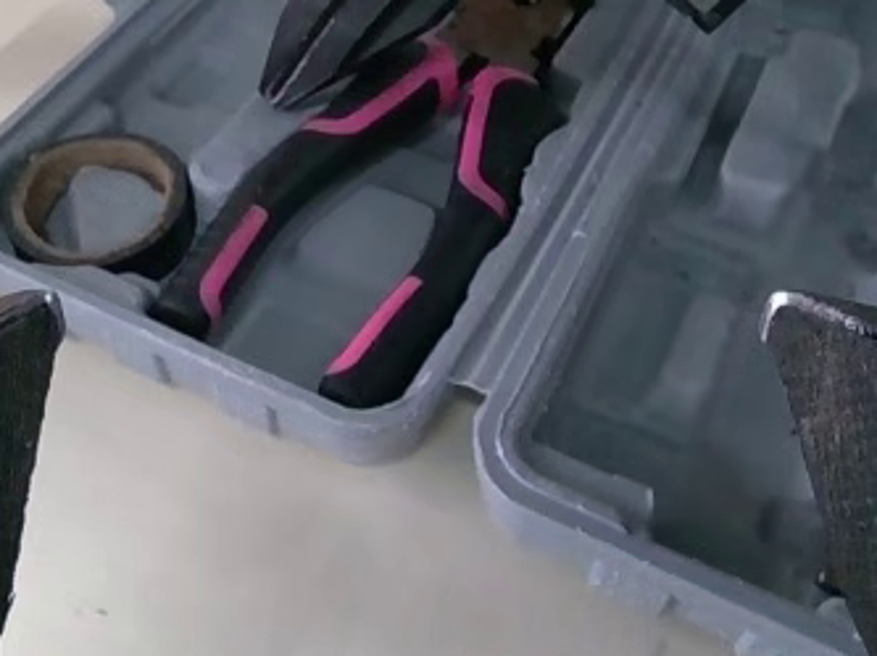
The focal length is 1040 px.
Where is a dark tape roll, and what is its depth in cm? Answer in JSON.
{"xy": [156, 248], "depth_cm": 22.6}
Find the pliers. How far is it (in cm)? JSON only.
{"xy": [491, 51], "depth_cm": 25.8}
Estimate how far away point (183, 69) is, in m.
0.270
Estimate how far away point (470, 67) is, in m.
0.254
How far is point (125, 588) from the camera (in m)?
0.182
